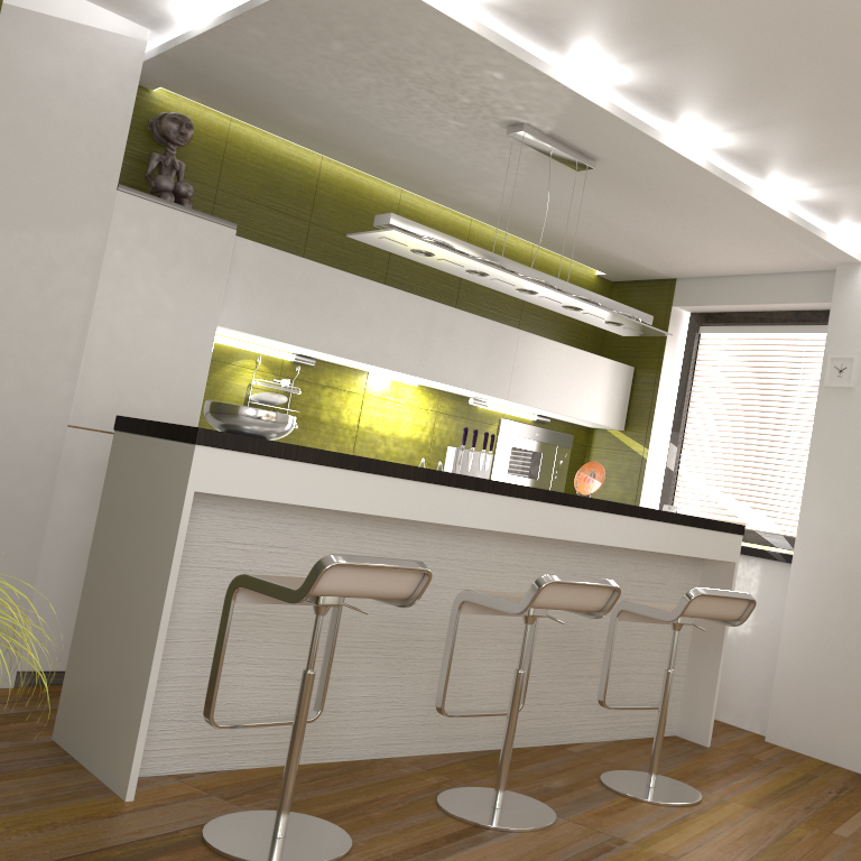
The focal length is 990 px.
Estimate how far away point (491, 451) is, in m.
6.043
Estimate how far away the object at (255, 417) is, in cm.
351.2
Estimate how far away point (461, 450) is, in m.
5.885
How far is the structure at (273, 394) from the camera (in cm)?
513.0
